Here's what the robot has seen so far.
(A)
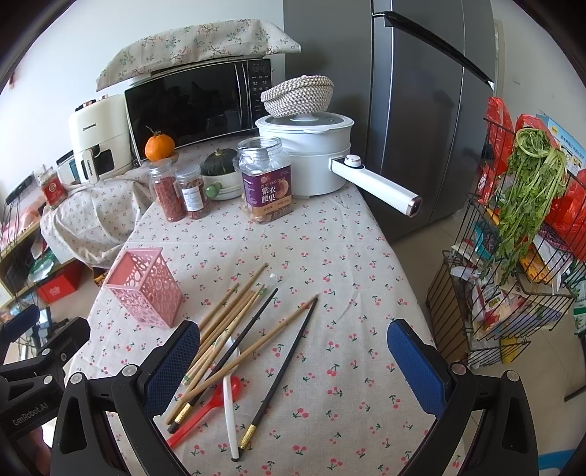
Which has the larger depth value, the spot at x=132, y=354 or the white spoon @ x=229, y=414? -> the spot at x=132, y=354
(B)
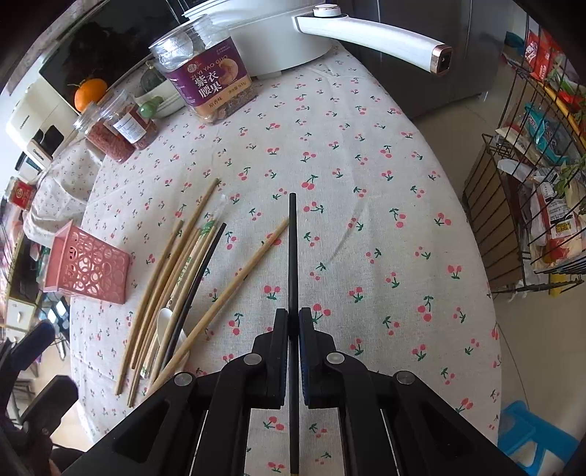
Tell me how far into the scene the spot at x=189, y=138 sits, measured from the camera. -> 27.8cm
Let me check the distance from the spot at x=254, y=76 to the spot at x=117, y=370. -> 49.6cm
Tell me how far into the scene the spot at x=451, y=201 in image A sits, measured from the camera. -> 89.6cm
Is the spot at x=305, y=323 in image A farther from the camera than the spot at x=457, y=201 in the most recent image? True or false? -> true
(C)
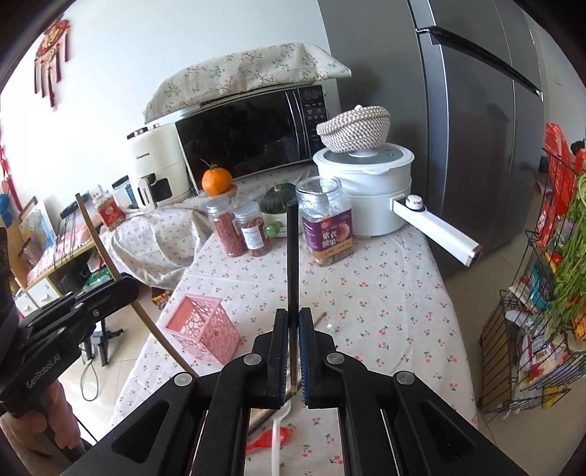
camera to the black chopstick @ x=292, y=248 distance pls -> 12.2cm
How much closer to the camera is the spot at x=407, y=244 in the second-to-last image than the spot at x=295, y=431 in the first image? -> 2.8cm
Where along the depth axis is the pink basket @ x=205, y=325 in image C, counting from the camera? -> 27.6cm
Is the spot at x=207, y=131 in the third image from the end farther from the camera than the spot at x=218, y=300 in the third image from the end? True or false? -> true
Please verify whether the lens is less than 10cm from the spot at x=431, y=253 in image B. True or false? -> false
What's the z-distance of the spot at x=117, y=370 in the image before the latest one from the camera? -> 19.1cm
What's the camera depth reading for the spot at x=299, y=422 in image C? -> 24.2cm
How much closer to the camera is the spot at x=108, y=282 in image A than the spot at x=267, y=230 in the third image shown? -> 26.8cm
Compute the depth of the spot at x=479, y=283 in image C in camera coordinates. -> 65.3cm
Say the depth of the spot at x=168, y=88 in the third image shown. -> 40.7cm
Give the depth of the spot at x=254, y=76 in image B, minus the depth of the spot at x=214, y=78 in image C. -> -13.9cm
